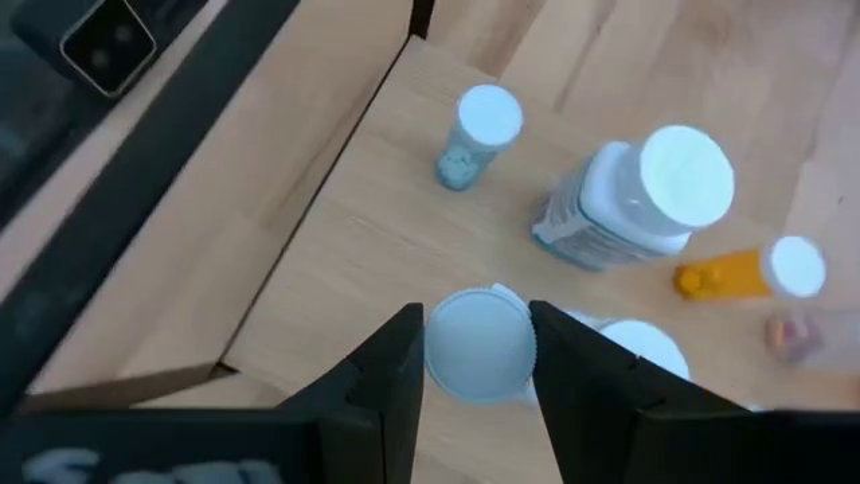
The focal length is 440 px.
Hooking the white bottle at 649,192 and towing it rightward across the picture would take it which way, away from the centre or toward the centre? -> away from the centre
Claim one says the white bottle at 649,192 is the smaller object; claim two says the white cap at 793,261 is the smaller object. Which is right, claim one or claim two? -> claim two
After setting the jaws for the white cap at 793,261 and then reaching for the white bottle at 649,192, is the jaw gap too narrow or too wide? -> too narrow
If a crop box centered on the white bottle at 649,192 were slid until it was centered on the small pale blue bottle at 485,132, would it slide left or right? -> left
Seen from the reverse side of a transparent slide of this photo, which side of the white cap at 793,261 is the small pale blue bottle at 485,132 on: left or right? -> right
